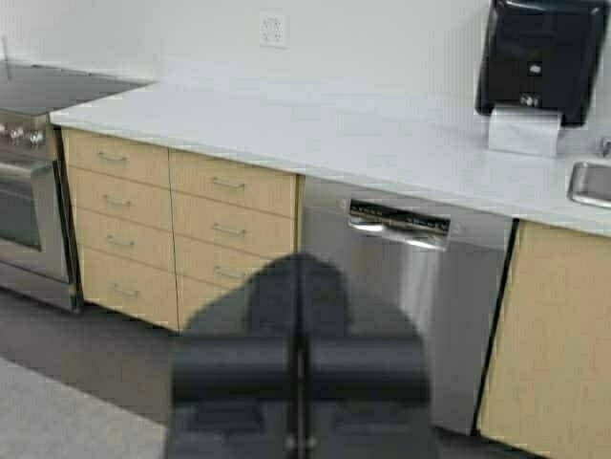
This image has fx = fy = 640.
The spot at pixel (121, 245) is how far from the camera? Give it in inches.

I'd say 78.9 in.

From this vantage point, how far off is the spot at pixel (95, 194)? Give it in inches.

The camera is 77.6 in from the spot at pixel (95, 194).

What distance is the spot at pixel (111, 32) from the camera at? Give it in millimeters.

Maybe 2333 mm.

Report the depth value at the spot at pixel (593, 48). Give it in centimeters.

About 155.1 cm.

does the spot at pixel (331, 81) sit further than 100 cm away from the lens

Yes.

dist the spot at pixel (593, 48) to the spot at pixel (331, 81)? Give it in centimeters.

Estimated: 78.5 cm.

